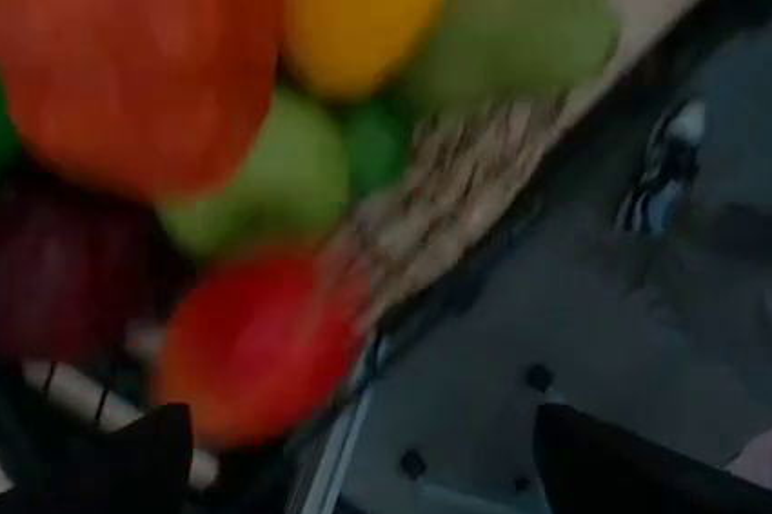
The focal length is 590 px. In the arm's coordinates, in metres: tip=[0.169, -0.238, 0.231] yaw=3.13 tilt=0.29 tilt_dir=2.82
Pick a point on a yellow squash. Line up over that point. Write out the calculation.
Yellow squash: at (351, 35)
Where the gripper would land: (274, 280)
Gap right in the picture ≈ 0.027 m
Gap up in the picture ≈ 0.069 m
Picture right, in the arm's axes = (cos(yaw), sin(yaw)) = (cos(3.13), sin(3.13)) = (-1.000, 0.012)
Picture up, in the arm's axes = (-sin(yaw), cos(yaw)) = (-0.012, -1.000)
Move = gap right × picture right + gap up × picture up = 0.027 × (-1.000, 0.012) + 0.069 × (-0.012, -1.000) = (-0.028, -0.069) m
Goal = tip + move = (0.169, -0.238) + (-0.028, -0.069) = (0.141, -0.307) m
Length of the move = √((-0.028)² + (-0.069)²) = 0.074 m
Lined up already (within 0.02 m)? 0.074 ≥ 0.02, so no
